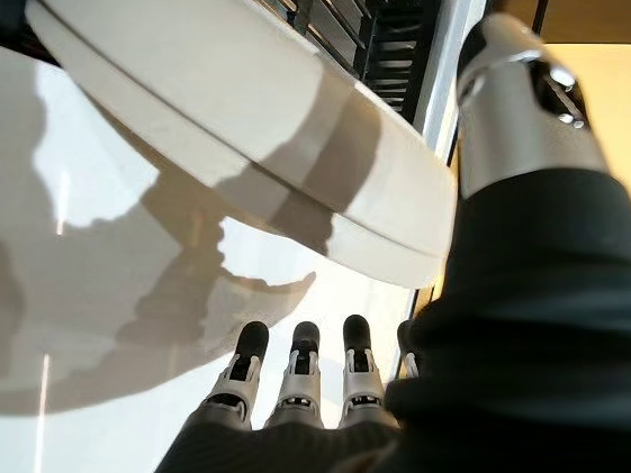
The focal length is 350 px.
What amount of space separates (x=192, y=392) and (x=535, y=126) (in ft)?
0.514

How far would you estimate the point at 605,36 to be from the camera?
44.5 centimetres

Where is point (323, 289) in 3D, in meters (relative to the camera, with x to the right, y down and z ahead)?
(0.006, 0.037, 0.238)

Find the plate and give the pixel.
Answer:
(253, 127)

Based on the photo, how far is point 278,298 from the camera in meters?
0.195

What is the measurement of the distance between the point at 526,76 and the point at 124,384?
148 mm

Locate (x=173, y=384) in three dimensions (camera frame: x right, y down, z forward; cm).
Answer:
(-5.7, 6.0, 14.2)

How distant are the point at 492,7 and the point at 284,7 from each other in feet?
1.095

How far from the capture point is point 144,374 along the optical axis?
0.423 feet

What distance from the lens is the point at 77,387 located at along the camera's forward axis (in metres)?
0.109

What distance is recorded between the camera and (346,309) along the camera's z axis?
0.921 ft

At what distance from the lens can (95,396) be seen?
0.375 feet

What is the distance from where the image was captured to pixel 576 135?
0.200 ft

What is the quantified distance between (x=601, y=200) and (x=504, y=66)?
0.114 ft

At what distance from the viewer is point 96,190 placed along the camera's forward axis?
94 mm

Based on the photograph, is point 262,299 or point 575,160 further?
point 262,299
